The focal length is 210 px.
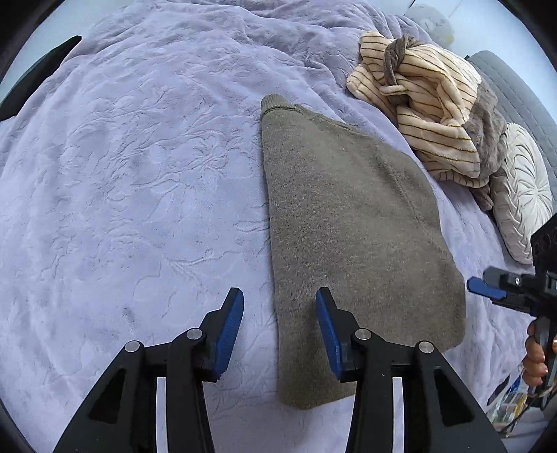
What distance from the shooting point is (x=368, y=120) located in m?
0.287

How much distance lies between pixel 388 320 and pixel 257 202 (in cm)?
15.9

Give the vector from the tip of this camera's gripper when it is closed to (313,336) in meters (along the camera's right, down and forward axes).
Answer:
(0.027, 0.038, 0.009)

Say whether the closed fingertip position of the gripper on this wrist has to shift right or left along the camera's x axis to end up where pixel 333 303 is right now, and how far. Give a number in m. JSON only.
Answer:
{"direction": "right", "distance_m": 0.031}

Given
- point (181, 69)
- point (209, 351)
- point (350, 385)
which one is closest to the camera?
point (209, 351)

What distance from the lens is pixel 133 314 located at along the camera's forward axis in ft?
0.451

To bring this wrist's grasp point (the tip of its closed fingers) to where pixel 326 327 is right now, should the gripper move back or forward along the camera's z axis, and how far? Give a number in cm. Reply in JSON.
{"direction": "back", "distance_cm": 3.5}

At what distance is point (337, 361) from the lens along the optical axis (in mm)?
70

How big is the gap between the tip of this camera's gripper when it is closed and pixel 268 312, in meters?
0.047

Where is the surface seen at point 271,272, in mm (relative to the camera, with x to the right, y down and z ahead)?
(-4, 32, 179)

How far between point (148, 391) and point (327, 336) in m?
0.082

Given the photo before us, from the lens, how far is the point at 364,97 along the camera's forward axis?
12.10 inches

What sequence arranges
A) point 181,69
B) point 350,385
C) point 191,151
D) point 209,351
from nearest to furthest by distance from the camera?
point 209,351 < point 350,385 < point 191,151 < point 181,69

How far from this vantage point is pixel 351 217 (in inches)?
7.04

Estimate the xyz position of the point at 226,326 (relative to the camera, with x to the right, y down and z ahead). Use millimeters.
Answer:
(-22, 41, 88)

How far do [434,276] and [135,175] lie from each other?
12.59 inches

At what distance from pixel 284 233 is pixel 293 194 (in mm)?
36

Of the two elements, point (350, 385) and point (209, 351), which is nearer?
point (209, 351)

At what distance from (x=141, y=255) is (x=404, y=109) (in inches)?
16.91

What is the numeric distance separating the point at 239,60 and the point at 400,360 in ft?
1.331

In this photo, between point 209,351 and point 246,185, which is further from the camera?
point 246,185

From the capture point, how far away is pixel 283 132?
0.676 feet

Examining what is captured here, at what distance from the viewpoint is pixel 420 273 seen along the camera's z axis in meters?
0.173

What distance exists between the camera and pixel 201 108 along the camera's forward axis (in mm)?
213

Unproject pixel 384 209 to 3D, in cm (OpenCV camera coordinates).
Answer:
(10.7, -2.5, 19.3)

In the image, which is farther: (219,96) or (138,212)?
(219,96)

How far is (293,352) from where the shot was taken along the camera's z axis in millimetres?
139
